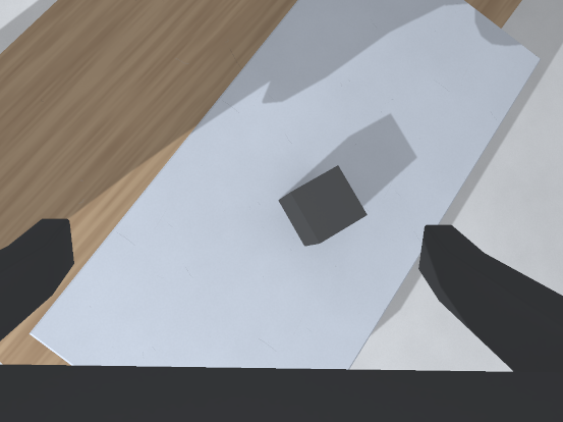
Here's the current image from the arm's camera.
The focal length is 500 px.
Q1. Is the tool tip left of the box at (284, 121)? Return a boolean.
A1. True

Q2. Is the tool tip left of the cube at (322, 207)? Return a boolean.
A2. True

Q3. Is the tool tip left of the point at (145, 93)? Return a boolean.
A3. False

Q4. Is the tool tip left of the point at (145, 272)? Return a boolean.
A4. False

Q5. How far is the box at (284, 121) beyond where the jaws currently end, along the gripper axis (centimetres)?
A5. 9.0 cm

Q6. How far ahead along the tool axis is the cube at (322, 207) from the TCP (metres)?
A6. 0.051 m

